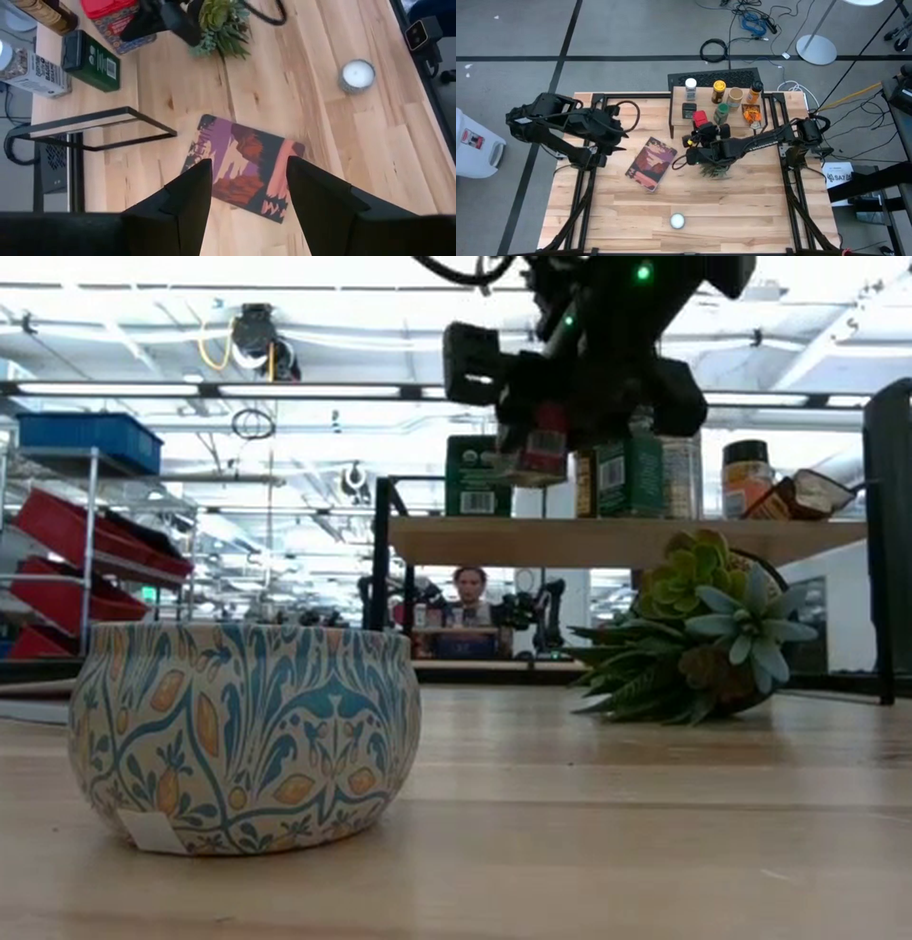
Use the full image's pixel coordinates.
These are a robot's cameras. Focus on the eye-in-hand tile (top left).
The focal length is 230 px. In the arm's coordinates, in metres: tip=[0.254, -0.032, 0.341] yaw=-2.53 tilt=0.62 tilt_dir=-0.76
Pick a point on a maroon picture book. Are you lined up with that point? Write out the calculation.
Maroon picture book: pixel (246, 167)
Going straight down, the gripper lands at: (260, 186)
Error right in the picture ≈ -0.027 m
Error up in the picture ≈ 0.036 m
Picture right, in the arm's axes = (cos(yaw), sin(yaw)) = (cos(-2.53), sin(-2.53)) = (-0.819, -0.574)
Picture up, in the arm's axes = (-sin(yaw), cos(yaw)) = (0.574, -0.819)
Move = error right × picture right + error up × picture up = -0.027 × (-0.819, -0.574) + 0.036 × (0.574, -0.819) = (0.043, -0.014) m
New position = tip + move = (0.254, -0.032) + (0.043, -0.014) = (0.297, -0.046) m
Distance to move = √(0.043² + (-0.014)²) = 0.045 m
Lined up (within 0.02 m)? 0.045 ≥ 0.02, so no
